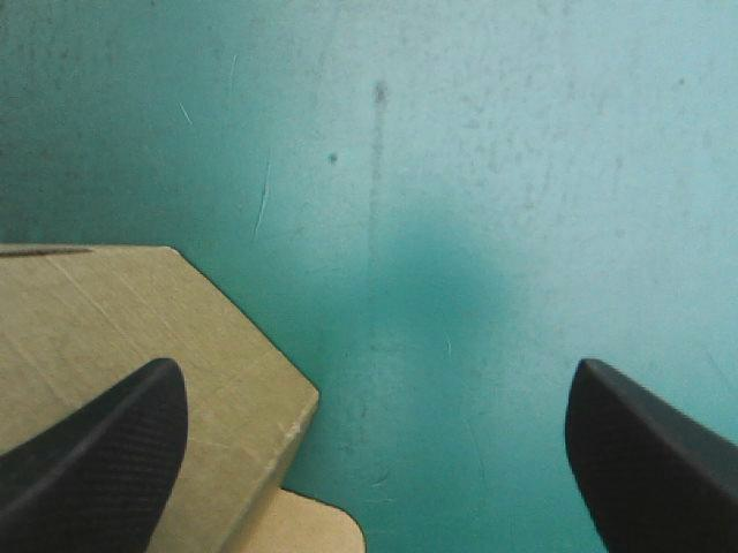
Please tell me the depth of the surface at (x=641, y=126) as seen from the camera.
253 millimetres.
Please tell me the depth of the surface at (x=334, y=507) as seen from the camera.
275 millimetres.
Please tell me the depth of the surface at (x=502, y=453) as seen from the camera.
265 millimetres.
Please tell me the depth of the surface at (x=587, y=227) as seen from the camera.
257 millimetres.
